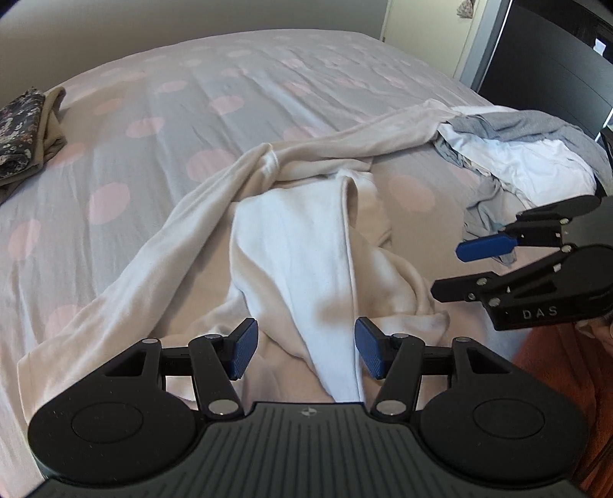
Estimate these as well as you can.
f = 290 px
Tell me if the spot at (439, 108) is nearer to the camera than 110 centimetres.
yes
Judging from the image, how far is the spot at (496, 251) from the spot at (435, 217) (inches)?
5.5 inches
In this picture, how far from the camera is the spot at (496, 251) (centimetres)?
21.1 centimetres
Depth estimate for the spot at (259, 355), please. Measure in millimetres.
222 millimetres
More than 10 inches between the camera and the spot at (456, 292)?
no
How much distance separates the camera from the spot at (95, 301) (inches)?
8.5 inches
